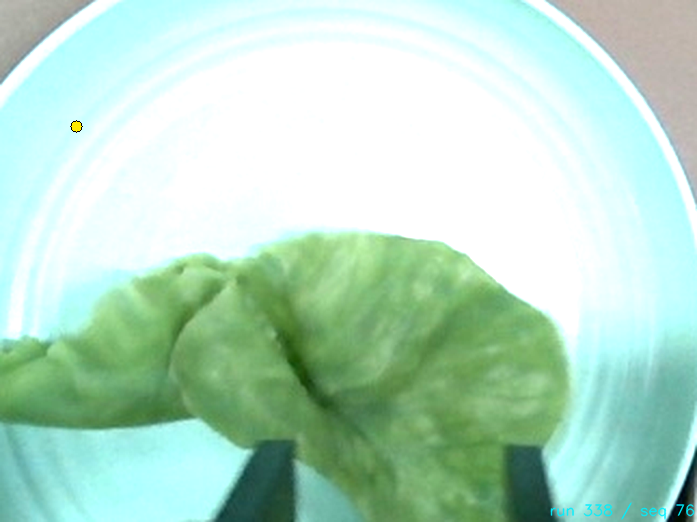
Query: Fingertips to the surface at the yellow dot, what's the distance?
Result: 4.7 inches
